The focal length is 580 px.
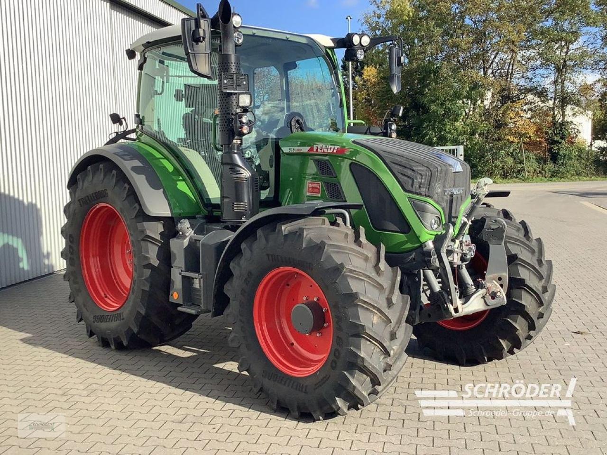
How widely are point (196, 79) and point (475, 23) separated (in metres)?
26.7

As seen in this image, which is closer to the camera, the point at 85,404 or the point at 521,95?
the point at 85,404

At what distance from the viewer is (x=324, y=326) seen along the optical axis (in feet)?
12.3

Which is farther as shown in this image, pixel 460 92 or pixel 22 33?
pixel 460 92

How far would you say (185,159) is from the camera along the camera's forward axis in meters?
4.93

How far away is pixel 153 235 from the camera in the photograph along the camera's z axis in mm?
4691

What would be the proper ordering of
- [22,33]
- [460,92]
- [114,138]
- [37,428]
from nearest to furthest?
[37,428], [114,138], [22,33], [460,92]

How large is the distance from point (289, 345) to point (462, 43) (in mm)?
26732

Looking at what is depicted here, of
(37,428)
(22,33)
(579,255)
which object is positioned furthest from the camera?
(579,255)

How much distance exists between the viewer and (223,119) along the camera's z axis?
14.2 ft

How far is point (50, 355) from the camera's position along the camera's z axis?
5.14 meters

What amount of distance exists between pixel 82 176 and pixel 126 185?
0.77 meters

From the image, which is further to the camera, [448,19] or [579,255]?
[448,19]

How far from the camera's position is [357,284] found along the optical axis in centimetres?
340

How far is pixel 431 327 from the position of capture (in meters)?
4.90

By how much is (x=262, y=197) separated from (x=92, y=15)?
6370mm

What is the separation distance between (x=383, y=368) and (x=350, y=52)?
9.25ft

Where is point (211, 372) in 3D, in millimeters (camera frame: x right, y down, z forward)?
(-739, 1165, 4609)

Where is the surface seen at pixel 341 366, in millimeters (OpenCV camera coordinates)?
(227, 834, 3459)

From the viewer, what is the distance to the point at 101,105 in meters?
9.56

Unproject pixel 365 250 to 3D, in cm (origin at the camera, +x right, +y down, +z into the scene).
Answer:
(38, 14, 354)

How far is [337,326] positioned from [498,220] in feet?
5.76

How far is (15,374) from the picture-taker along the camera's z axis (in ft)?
15.3
